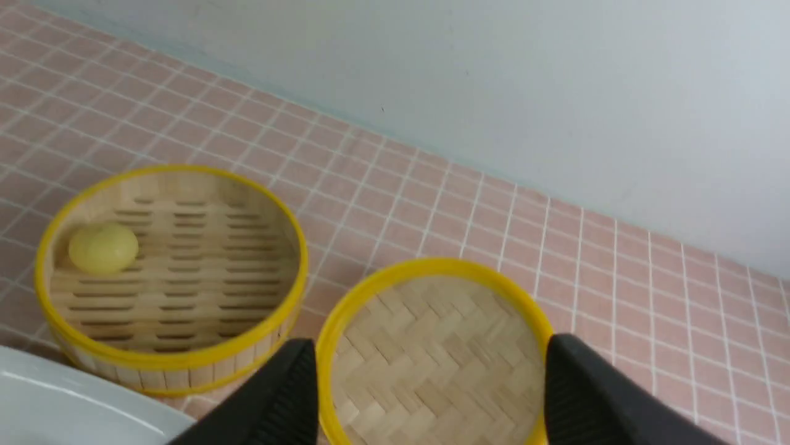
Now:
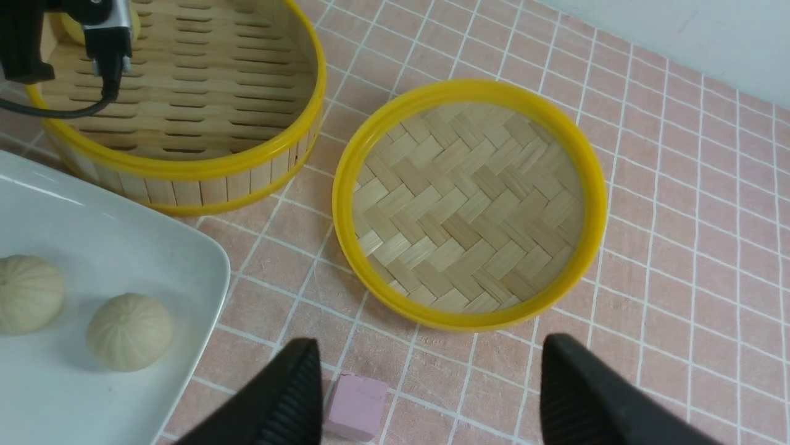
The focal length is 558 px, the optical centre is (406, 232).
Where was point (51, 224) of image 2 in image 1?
[49, 416]
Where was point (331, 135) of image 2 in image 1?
[312, 308]
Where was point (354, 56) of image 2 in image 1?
[333, 234]
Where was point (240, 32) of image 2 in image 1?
[231, 223]
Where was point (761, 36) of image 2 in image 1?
[694, 198]
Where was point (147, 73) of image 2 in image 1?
[146, 267]
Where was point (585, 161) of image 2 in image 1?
[541, 328]
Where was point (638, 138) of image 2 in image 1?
[593, 294]
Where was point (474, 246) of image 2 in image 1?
[445, 413]
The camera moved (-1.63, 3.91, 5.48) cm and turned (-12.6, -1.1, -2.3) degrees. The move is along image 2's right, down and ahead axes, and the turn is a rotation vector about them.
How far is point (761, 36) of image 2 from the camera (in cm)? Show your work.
Same point in image 1: (694, 198)
Lens distortion: small
Without the rotation = (694, 198) rotated by (12.6, 1.1, 2.3) degrees = (722, 83)
Parallax in y = 83 - 36 = 47 px
Pixels from centre = 83 - 232 = -149 px
Depth = (focal length · move down - pixels from centre · move ahead) / parallax = (558 · 3.91 - (-149) · 5.48) / 47 = (2181.78 - (-816.52)) / 47 = 2998.3 / 47 = 63.8 cm
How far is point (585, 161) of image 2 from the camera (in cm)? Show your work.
Same point in image 1: (541, 328)
Lens distortion: small
Without the rotation = (541, 328) rotated by (12.6, 1.1, 2.3) degrees = (549, 210)
Parallax in y = 210 - 161 = 49 px
Pixels from centre = 210 - 232 = -22 px
Depth = (focal length · move down - pixels from centre · move ahead) / parallax = (558 · 3.91 - (-22) · 5.48) / 49 = (2181.78 - (-120.56)) / 49 = 2302.34 / 49 = 47.0 cm
